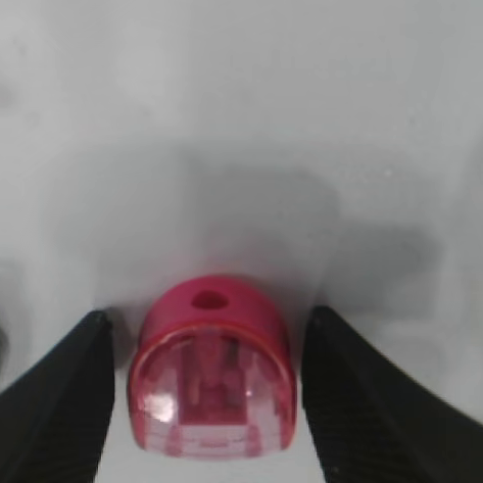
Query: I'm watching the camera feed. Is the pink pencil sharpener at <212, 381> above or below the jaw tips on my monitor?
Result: below
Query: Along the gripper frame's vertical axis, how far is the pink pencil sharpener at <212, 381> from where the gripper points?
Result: 0.3 centimetres down
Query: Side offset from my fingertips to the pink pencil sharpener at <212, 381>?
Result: 0.1 centimetres to the right
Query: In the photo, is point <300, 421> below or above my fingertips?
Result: below
